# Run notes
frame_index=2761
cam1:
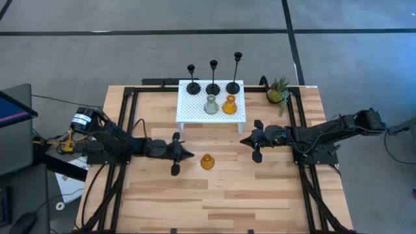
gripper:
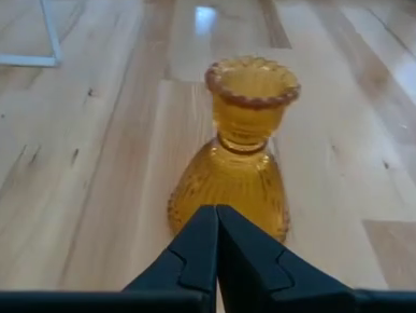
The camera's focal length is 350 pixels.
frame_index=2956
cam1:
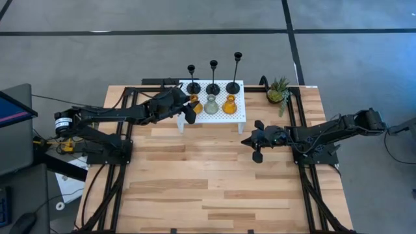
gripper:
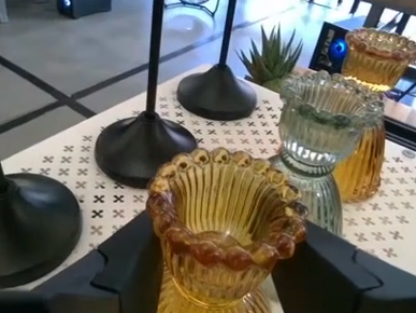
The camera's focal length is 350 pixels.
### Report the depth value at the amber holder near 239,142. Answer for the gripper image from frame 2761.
approximately 15.9 cm

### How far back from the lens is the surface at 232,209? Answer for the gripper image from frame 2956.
approximately 9.7 cm

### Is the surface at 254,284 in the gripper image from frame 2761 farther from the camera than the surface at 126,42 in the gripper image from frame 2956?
no

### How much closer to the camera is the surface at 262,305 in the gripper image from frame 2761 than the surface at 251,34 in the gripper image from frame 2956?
317.6 cm

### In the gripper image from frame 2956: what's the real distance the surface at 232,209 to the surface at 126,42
approximately 293.4 cm

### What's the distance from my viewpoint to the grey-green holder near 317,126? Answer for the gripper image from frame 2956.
approximately 13.4 cm

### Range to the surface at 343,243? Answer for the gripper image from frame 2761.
approximately 20.4 cm

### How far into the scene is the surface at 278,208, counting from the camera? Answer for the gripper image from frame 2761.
approximately 18.7 cm

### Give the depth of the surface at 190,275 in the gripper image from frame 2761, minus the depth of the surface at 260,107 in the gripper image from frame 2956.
-24.6 cm

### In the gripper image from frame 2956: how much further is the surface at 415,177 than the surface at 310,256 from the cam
approximately 18.7 cm

